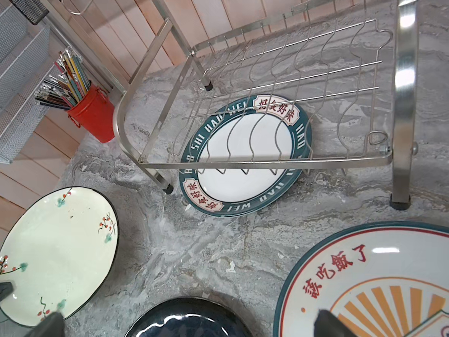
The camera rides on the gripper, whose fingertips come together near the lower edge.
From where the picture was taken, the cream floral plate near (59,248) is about 408 mm away.
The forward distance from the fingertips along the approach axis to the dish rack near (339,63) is 348 mm.
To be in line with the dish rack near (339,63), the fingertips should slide 231 mm to the right.
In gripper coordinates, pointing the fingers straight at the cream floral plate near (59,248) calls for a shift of 200 mm to the left and 187 mm down.
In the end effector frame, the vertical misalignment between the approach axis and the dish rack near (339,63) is 61 mm up.
